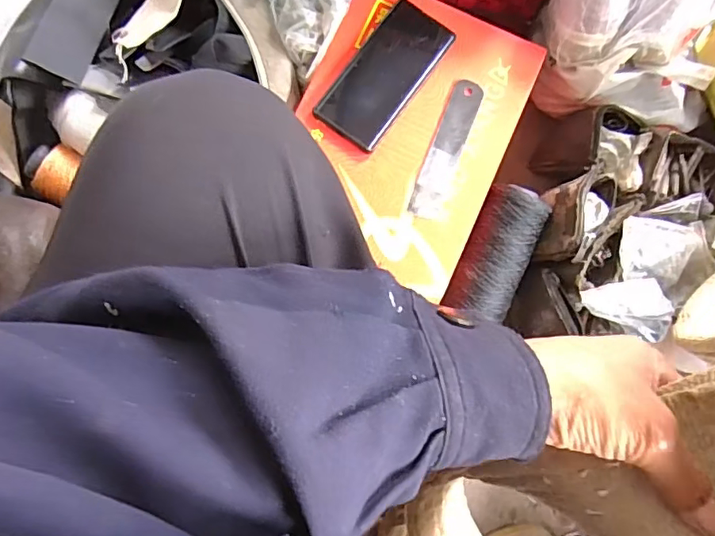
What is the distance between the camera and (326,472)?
7.18 inches

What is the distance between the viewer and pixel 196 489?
0.174 m

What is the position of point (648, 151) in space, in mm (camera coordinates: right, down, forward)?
(313, -125, 577)

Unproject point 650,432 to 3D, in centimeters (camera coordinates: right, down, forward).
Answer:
(12.9, 7.2, 23.3)

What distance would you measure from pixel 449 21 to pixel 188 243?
1.413 feet

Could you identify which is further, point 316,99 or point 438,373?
point 316,99

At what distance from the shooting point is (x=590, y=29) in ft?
1.721

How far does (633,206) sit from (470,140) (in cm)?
18.1

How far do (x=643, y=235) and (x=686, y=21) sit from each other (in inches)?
8.25

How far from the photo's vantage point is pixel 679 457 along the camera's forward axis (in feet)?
0.786

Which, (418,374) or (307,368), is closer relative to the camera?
(307,368)

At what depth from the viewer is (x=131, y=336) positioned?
0.196 m

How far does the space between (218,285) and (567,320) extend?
0.466 metres

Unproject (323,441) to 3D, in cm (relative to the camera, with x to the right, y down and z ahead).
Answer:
(-1.2, 6.0, 18.3)

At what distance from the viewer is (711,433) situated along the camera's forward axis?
0.262 meters

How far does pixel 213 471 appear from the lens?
178mm

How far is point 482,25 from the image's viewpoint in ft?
1.831

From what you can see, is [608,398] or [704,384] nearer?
[608,398]

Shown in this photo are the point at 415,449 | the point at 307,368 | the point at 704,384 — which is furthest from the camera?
the point at 704,384

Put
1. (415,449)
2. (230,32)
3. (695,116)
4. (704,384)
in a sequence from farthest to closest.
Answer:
(695,116)
(230,32)
(704,384)
(415,449)

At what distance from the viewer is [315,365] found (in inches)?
7.47

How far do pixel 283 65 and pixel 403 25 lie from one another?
0.131m

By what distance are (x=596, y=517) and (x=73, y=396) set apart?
0.262 metres
